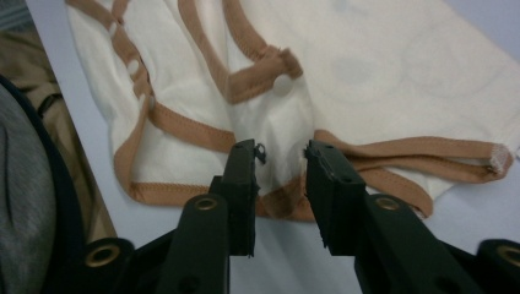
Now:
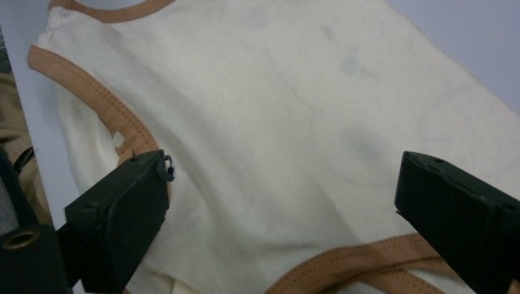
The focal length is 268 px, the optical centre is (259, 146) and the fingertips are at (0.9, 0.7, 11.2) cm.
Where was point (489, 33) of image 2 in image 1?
out of view
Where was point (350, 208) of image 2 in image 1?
[338, 121]
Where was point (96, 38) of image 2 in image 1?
out of view
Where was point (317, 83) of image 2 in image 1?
[310, 20]
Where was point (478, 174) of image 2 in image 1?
[454, 94]
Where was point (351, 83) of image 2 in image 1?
[341, 19]
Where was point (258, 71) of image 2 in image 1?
[256, 10]
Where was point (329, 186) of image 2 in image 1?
[319, 104]
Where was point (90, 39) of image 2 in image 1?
out of view
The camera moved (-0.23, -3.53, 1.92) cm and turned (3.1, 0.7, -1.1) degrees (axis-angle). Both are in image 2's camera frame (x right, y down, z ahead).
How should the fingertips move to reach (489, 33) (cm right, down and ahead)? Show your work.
Match in image 1: out of view, so can't triangulate
Estimated depth ≈ 18.3 cm
Right of the camera ≈ 15.9 cm
Down from the camera ≈ -7.8 cm
From the fingertips = (right, down, depth) − fingertips = (15.9, -7.8, 18.3) − (0.9, 0.7, 11.2) = (15.0, -8.5, 7.1) cm
Between the fingers? no
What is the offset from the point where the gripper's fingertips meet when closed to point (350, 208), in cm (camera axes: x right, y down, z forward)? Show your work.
Match in image 1: (338, 121)
Lens distortion: small
With the camera's turn undone = (338, 121) rotated by (-3.1, -0.7, 1.1) degrees = (335, 137)
Parallax in y = 137 − 208 = -71 px
Pixels from centre = 137 − 146 = -9 px
Depth = (focal length × move down − pixels from centre × move ahead) ÷ parallax = (268 × (-3.53) − (-9) × 1.92) ÷ (-71) = (-946.04 − (-17.28)) ÷ (-71) = -928.76 ÷ (-71) = 13.1 cm
Right of the camera = (x − centre x) × depth ÷ focal length = (350 − 259) × 13.1 ÷ 268 = 4.4 cm
Down from the camera = (y − centre y) × depth ÷ focal length = (208 − 146) × 13.1 ÷ 268 = 3.0 cm
From the fingertips = (right, down, depth) − fingertips = (4.4, 3.0, 13.1) − (0.9, 0.7, 11.2) = (3.5, 2.3, 1.9) cm
Between the fingers? no
